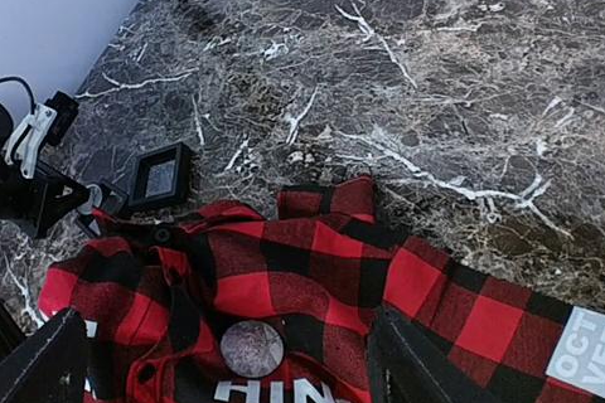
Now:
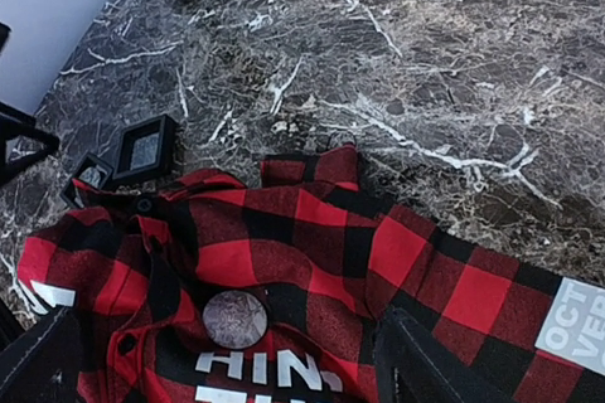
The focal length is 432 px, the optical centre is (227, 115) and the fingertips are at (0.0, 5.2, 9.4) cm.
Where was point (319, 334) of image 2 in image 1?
[335, 364]
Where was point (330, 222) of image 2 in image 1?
[347, 253]
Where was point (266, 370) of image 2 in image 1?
[283, 399]
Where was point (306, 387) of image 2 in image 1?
out of view
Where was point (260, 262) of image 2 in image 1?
[278, 294]
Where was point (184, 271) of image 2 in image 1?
[203, 302]
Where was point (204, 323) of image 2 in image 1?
[222, 352]
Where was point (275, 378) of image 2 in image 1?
out of view
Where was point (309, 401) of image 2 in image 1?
out of view
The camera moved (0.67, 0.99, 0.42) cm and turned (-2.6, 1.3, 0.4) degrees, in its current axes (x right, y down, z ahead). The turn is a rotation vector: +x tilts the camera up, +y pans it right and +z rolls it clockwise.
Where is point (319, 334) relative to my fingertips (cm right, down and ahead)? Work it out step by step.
Match in image 1: (335, 364)
Lens distortion: too large to triangulate
Estimated depth: about 23.6 cm
Right of the camera: about 5.6 cm
Down from the camera: about 13.4 cm
Offset = (right, down, depth) - fingertips = (5.6, 13.4, 23.6) - (0.0, 5.2, 9.4) = (5.6, 8.2, 14.2) cm
Between the fingers? no
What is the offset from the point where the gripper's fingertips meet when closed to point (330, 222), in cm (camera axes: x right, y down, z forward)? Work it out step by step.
Match in image 1: (347, 253)
Lens distortion: small
Corrected for the turn = (347, 253) rotated by (2.6, -1.3, -0.4) degrees = (336, 230)
Shift in y = 230 - 222 = 8 px, too small to triangulate
Estimated depth: about 29.8 cm
Right of the camera: about 7.4 cm
Down from the camera: about 7.7 cm
Offset = (right, down, depth) - fingertips = (7.4, 7.7, 29.8) - (0.0, 5.2, 9.4) = (7.4, 2.5, 20.4) cm
Between the fingers? no
